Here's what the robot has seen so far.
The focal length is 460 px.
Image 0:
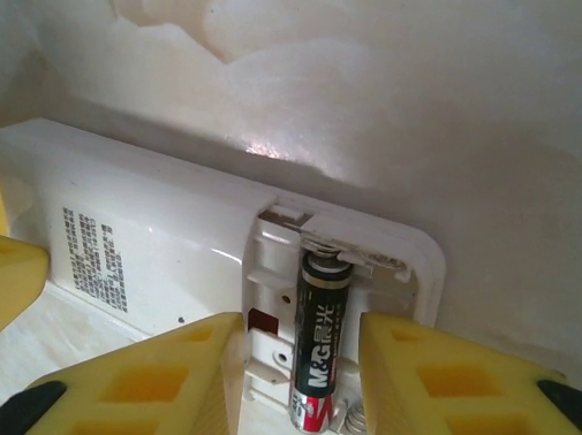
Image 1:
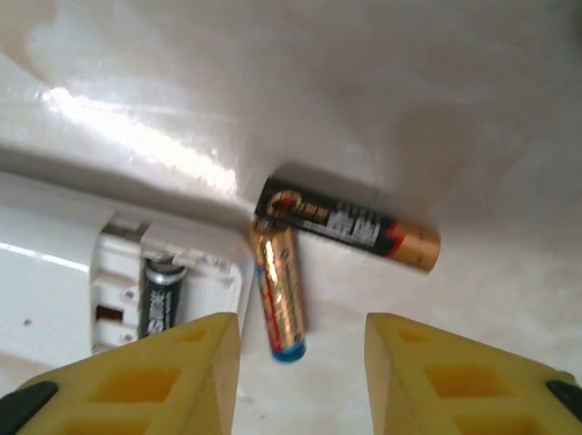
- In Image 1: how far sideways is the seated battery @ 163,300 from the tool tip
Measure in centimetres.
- It comes to 3.4cm left.
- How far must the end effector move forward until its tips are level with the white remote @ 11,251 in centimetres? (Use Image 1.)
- 1.9cm in the pointing direction.
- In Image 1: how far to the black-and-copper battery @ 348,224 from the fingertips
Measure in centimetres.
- Approximately 2.6cm.
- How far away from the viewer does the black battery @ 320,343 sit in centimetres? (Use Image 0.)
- Its depth is about 9.2cm.
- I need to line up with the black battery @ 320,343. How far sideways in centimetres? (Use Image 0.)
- Maybe 0.4cm right.
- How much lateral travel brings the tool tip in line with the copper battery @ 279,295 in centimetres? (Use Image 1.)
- Roughly 0.6cm left for the copper battery @ 279,295.
